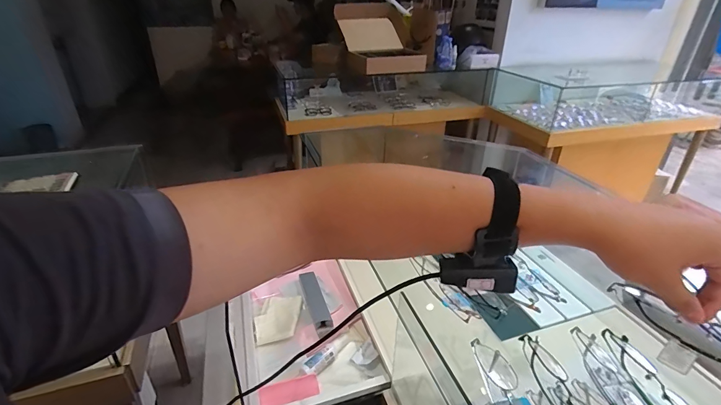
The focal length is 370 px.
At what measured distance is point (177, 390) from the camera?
1350 mm

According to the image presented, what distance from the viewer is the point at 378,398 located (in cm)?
63.7

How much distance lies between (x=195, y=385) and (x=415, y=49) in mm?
2010

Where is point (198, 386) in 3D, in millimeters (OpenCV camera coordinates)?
(-598, 680, 1370)

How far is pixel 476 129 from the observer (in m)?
2.27

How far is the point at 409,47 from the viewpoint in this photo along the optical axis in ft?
7.15

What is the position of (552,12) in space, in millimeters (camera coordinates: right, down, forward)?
(1051, -1044, 2034)

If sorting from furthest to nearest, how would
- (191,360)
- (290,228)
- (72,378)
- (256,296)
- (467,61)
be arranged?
(467,61)
(191,360)
(256,296)
(72,378)
(290,228)

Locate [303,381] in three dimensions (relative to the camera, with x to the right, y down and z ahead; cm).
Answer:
(-10.0, 31.3, 65.0)

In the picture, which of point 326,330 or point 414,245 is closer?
point 414,245

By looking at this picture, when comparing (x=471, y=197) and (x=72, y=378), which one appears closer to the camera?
(x=471, y=197)

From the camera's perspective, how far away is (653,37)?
2.09 metres

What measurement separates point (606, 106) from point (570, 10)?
591mm

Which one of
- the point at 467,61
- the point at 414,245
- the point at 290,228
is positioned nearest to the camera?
the point at 290,228

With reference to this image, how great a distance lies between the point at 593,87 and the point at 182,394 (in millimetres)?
2614

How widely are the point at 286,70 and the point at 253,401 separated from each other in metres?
1.91

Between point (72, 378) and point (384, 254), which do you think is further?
point (72, 378)

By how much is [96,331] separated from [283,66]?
2108mm

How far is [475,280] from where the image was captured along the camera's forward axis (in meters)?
0.35

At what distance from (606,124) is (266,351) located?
6.526 feet

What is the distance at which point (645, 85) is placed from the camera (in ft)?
7.15

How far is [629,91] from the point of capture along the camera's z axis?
2.23 meters

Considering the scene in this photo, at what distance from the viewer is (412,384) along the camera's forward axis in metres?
0.63
